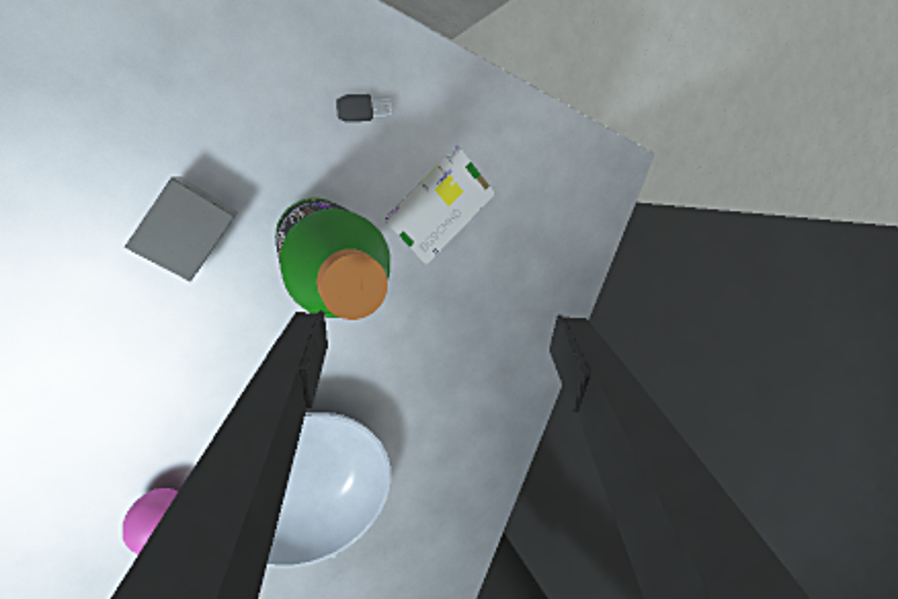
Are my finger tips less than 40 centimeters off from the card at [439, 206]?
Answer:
yes
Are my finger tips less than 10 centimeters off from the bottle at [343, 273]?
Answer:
yes
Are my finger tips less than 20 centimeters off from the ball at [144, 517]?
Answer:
no
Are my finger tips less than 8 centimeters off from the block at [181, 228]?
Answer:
no
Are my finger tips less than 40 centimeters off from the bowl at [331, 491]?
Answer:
yes
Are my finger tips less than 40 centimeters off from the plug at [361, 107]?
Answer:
yes
